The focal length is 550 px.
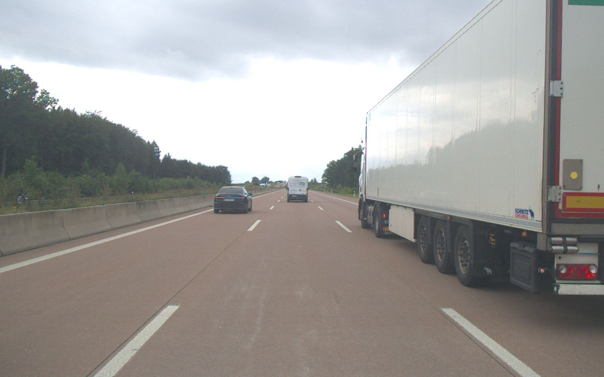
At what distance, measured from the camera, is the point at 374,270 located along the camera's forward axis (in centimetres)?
1013

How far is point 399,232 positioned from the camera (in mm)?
15252

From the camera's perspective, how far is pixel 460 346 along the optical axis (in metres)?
5.39

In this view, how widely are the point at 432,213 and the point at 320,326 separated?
5208 mm

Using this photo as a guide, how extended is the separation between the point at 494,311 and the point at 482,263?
3.83 ft

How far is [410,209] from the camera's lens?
12.7 meters

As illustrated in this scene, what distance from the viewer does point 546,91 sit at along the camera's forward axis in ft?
19.0

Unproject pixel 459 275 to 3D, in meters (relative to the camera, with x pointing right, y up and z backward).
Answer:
(2.60, -1.37, -9.03)

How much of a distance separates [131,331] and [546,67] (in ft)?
16.8

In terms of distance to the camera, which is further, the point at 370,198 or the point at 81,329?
the point at 370,198

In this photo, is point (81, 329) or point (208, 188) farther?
point (208, 188)

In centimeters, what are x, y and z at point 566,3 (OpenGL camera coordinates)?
(263, 175, -542)

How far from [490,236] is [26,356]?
5.87m

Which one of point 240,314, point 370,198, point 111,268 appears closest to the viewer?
point 240,314

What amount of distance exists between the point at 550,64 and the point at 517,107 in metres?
0.89

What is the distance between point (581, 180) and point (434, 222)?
230 inches

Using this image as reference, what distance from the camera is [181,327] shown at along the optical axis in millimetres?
6002

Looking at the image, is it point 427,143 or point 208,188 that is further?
point 208,188

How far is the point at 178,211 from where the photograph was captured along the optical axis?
95.1 feet

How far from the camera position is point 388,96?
15369mm

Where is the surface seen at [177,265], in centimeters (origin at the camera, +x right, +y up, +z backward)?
(-241, -142, -1066)

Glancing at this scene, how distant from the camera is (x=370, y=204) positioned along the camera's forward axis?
19.0 m

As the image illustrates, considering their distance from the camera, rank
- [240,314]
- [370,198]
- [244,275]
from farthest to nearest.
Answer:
[370,198]
[244,275]
[240,314]
